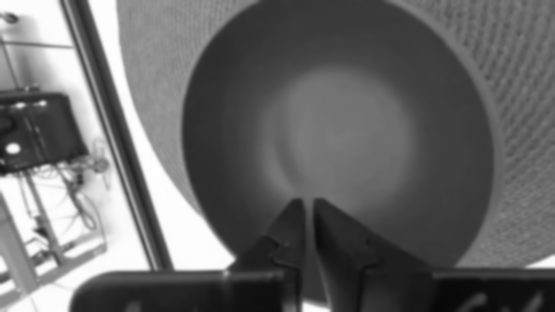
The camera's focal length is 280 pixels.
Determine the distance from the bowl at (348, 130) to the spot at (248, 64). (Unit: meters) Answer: 0.070 metres
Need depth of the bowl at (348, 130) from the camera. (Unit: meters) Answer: 0.169 metres
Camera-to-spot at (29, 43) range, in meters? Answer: 2.057 metres
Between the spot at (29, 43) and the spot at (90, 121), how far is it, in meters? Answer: 0.744 metres
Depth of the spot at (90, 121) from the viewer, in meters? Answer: 2.034 metres
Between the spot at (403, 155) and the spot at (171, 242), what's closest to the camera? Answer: The spot at (403, 155)
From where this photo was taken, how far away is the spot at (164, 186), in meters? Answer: 0.298 metres
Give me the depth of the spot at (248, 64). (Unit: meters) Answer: 0.156 metres
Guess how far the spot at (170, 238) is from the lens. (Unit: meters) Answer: 0.321 metres
